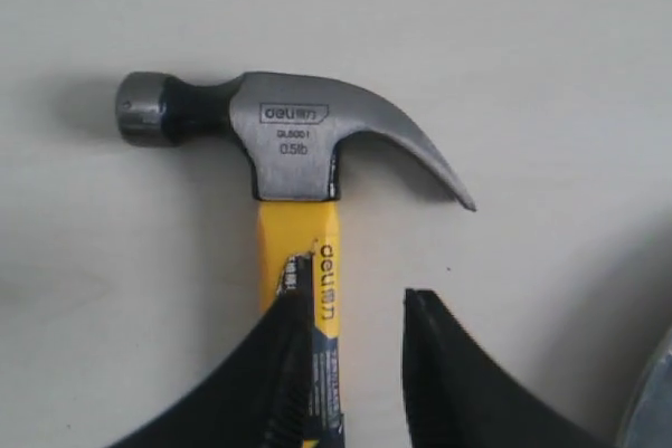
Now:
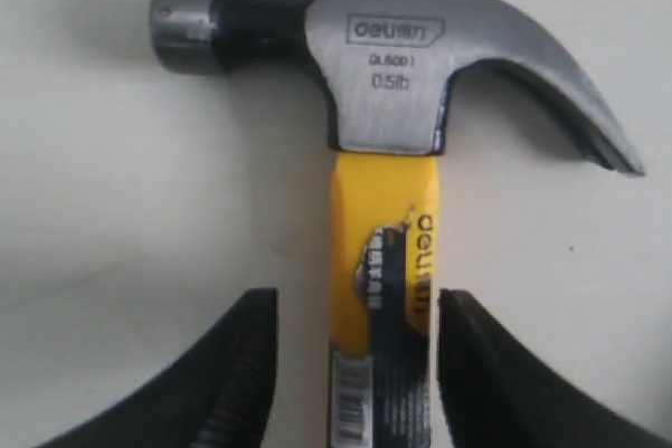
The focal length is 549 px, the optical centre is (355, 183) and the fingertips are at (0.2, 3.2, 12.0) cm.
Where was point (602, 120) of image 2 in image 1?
[442, 170]
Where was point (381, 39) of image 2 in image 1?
[285, 119]
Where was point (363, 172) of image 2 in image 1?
[279, 215]
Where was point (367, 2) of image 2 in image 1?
[273, 94]
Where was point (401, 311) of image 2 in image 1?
[312, 318]
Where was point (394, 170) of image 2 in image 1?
[300, 213]
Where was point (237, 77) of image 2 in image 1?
[183, 148]
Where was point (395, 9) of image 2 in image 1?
[293, 98]
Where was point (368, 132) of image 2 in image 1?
[280, 185]
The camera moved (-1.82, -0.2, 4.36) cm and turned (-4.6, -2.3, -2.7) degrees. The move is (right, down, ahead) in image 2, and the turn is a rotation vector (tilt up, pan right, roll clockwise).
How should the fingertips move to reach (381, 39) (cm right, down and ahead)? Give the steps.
In image 1: (285, 119)
Lens distortion: small
Without the rotation = (285, 119) rotated by (4.6, 2.3, 2.7) degrees = (311, 71)
Shift in x = 311 - 381 = -70 px
Pixels from centre = 311 - 355 = -44 px
Depth = (focal length * move right - pixels from centre * move ahead) / shift = (549 * (-1.82) - (-44) * 4.36) / (-70) = (-999.18 - (-191.84)) / (-70) = -807.34 / (-70) = 11.5 cm
Right of the camera = (x - centre x) * depth / focal length = (381 - 355) * 11.5 / 549 = 0.5 cm
Down from the camera = (y - centre y) * depth / focal length = (39 - 183) * 11.5 / 549 = -3.0 cm
From the fingertips = (right, down, depth) - fingertips = (0.5, -3.0, 11.5) - (0.2, 3.2, 12.0) = (0.3, -6.2, -0.5) cm
Between the fingers? no
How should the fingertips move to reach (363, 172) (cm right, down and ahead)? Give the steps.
In image 1: (279, 215)
Lens distortion: small
Without the rotation = (279, 215) rotated by (4.6, 2.3, 2.7) degrees = (301, 168)
Shift in x = 301 - 363 = -62 px
Pixels from centre = 301 - 355 = -54 px
Depth = (focal length * move right - pixels from centre * move ahead) / shift = (549 * (-1.82) - (-54) * 4.36) / (-62) = (-999.18 - (-235.44)) / (-62) = -763.74 / (-62) = 12.3 cm
Right of the camera = (x - centre x) * depth / focal length = (363 - 355) * 12.3 / 549 = 0.2 cm
Down from the camera = (y - centre y) * depth / focal length = (172 - 183) * 12.3 / 549 = -0.2 cm
From the fingertips = (right, down, depth) - fingertips = (0.2, -0.2, 12.3) - (0.2, 3.2, 12.0) = (0.0, -3.4, 0.3) cm
Between the fingers? no
